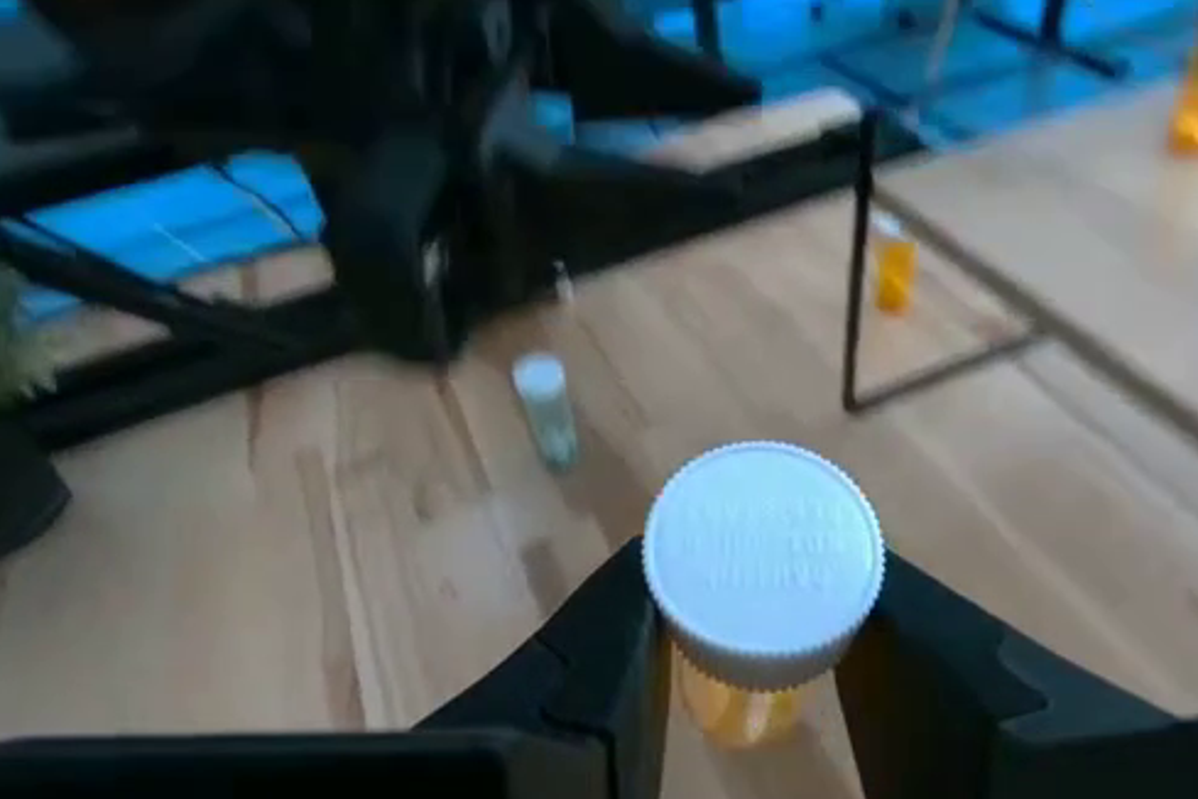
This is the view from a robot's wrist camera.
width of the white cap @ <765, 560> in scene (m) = 0.026
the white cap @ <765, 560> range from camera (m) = 0.086
